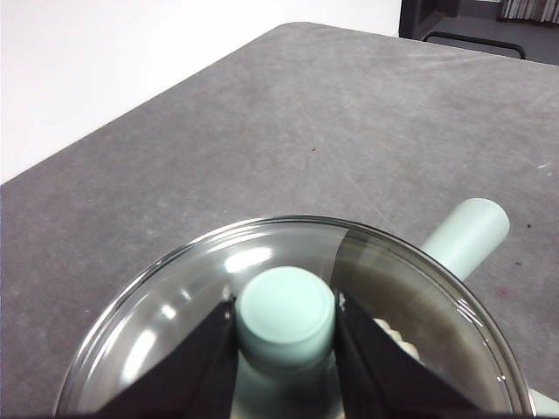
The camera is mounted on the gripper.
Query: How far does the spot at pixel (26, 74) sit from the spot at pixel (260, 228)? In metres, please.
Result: roughly 0.423 meters
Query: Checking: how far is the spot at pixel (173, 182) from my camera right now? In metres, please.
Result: roughly 0.458 meters
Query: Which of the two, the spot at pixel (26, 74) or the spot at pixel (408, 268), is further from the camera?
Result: the spot at pixel (26, 74)
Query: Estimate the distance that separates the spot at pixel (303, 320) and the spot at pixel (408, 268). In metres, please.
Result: roughly 0.090 meters
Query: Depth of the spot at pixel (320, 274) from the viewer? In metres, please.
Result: roughly 0.182 meters
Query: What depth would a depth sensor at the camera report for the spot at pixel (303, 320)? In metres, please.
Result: roughly 0.104 meters
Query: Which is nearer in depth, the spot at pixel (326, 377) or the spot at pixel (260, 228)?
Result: the spot at pixel (326, 377)
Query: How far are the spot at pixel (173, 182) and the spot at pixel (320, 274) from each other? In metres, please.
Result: roughly 0.318 meters
